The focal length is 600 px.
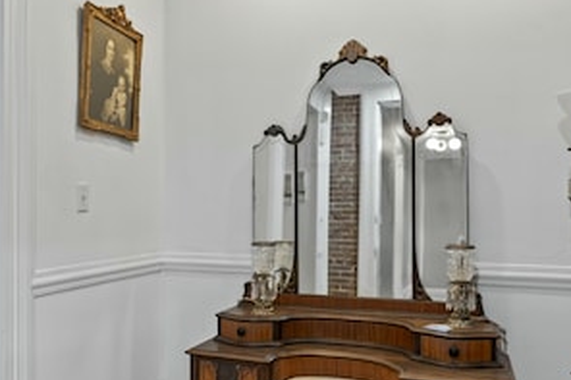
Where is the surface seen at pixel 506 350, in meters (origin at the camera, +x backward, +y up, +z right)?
(-2.64, -0.67, 0.91)

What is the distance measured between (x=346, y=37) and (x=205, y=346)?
1.53m

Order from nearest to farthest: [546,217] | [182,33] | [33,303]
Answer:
[33,303] → [546,217] → [182,33]

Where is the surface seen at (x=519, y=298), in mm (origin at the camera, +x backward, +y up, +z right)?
(-2626, -452, 963)

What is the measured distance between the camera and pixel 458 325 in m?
2.39

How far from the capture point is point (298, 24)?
9.52ft

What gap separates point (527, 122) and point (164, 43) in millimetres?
1757

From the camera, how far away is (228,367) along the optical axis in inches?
94.2

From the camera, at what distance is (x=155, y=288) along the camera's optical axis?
118 inches

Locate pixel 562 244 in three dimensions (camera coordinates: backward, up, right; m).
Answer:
(-2.58, -0.22, 1.11)

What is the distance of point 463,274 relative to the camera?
246 cm

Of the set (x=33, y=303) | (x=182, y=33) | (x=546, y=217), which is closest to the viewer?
(x=33, y=303)

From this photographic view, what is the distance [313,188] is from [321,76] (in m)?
0.52

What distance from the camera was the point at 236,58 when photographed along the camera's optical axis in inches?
117

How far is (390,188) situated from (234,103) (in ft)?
2.85

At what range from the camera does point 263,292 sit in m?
2.66

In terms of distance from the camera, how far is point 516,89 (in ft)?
8.68

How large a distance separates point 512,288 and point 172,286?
5.19ft

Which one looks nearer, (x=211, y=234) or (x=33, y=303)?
(x=33, y=303)

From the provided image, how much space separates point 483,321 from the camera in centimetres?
251

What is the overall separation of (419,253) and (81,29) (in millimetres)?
1703

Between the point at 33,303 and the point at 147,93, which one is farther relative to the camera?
the point at 147,93

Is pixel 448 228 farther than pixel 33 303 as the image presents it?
Yes
